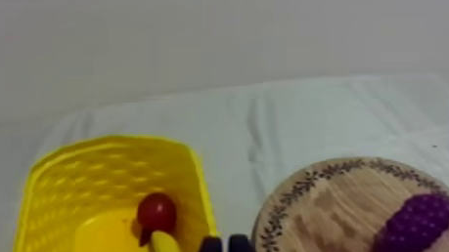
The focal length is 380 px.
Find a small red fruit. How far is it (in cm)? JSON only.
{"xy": [156, 214], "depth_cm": 43.4}
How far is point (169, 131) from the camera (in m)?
0.619
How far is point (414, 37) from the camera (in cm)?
71.1
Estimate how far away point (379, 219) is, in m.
0.448
